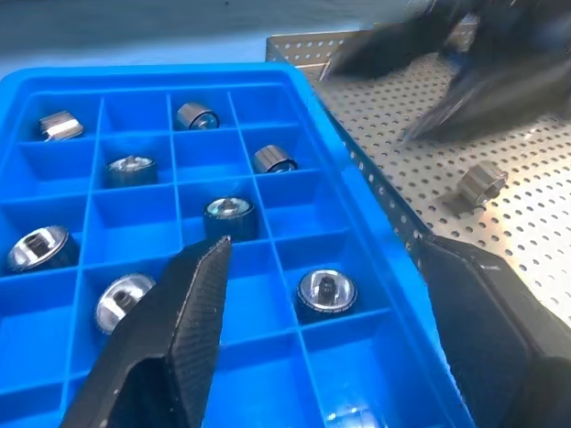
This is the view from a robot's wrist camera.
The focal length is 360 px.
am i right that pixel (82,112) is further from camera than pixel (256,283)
Yes
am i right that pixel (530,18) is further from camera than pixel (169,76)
No
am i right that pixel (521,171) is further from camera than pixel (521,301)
Yes
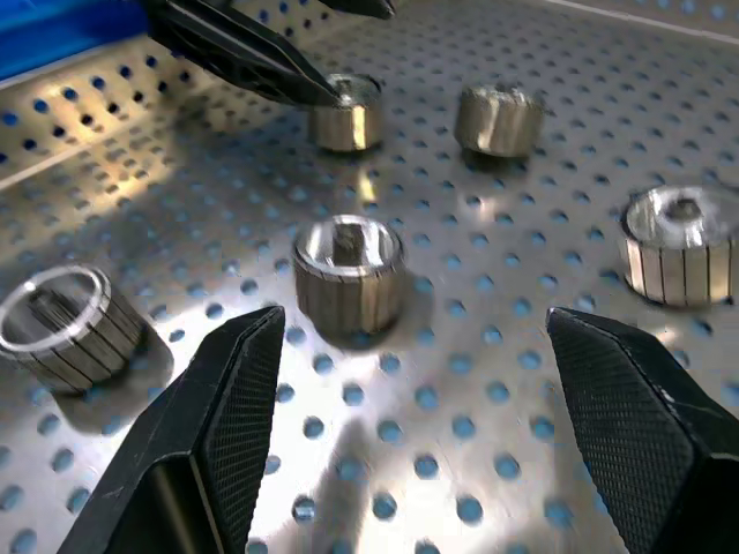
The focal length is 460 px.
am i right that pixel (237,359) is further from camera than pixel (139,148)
No
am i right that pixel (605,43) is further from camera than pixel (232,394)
Yes
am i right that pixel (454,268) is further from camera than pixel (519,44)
No
